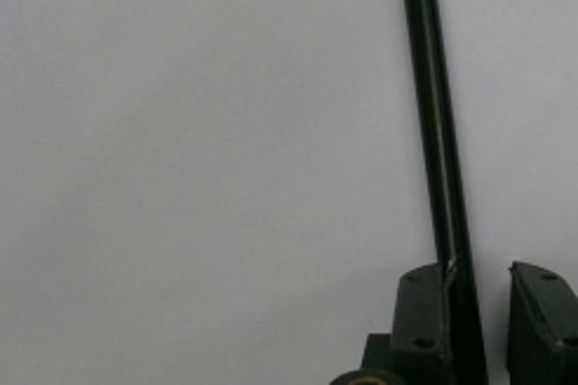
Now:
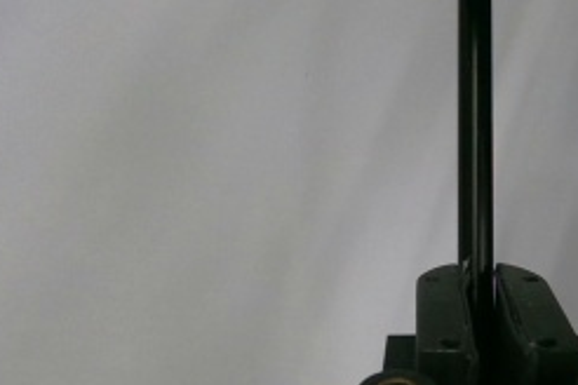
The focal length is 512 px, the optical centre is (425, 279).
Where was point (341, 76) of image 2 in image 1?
out of view
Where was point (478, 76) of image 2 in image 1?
moved
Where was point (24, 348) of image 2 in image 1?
out of view
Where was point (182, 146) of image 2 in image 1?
out of view
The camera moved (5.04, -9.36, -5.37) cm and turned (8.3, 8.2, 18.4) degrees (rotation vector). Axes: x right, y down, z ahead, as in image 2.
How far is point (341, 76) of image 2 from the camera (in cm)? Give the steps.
Match in image 1: out of view, so can't triangulate
Depth: about 20.8 cm
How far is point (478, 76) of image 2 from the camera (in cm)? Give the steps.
Match in image 1: it moved, so can't triangulate
Depth: about 9.3 cm
